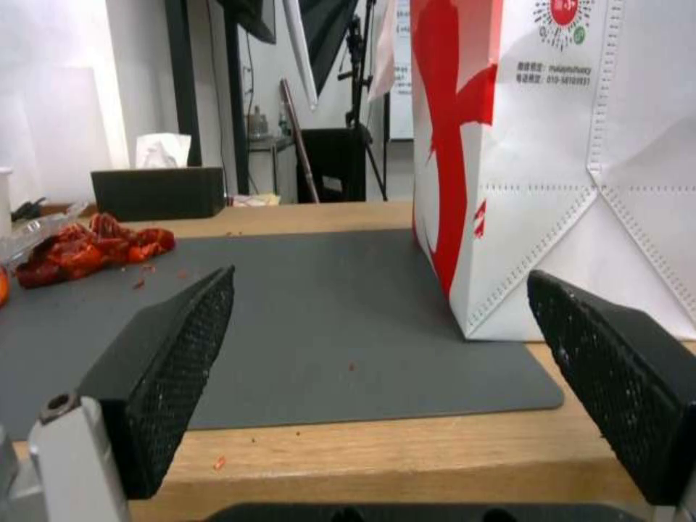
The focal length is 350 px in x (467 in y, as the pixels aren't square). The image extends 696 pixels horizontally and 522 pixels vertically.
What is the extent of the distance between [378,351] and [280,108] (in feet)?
8.36

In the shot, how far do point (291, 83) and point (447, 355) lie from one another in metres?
2.58

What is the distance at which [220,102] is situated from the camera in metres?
1.25

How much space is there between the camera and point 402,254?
491 millimetres

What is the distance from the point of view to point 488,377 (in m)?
0.25

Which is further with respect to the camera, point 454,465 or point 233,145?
point 233,145

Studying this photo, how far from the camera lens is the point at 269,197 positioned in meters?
1.40

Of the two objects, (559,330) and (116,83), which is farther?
(116,83)

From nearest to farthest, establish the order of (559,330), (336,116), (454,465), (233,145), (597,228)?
(559,330) → (454,465) → (597,228) → (233,145) → (336,116)

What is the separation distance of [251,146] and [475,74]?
5.451ft

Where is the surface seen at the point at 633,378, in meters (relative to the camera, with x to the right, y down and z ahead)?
(0.063, 0.019, 0.076)

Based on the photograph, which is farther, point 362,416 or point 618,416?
point 362,416

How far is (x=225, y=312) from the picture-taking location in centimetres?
11.6

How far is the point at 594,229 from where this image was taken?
0.867 ft

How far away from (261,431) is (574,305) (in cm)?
17.8

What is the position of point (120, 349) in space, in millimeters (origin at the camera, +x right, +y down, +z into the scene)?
(-53, 15, 82)

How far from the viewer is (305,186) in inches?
108.13

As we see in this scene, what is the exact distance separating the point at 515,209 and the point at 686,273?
0.13 metres

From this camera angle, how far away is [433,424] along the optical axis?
21.1 cm

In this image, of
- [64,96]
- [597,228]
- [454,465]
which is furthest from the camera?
[64,96]

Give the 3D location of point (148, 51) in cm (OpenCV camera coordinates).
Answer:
(-49.9, -39.3, 86.7)

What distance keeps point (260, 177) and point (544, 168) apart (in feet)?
5.58

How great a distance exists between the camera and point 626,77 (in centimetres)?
24.5
